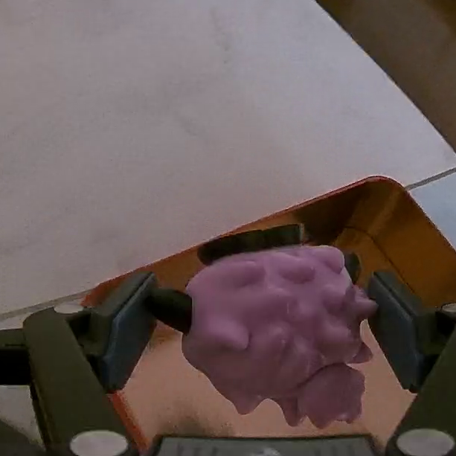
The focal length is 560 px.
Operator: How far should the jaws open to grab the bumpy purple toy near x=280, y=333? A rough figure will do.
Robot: 4 cm
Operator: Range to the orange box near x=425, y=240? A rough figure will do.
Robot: 28 cm
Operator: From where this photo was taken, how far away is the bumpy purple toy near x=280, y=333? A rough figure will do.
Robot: 13 cm
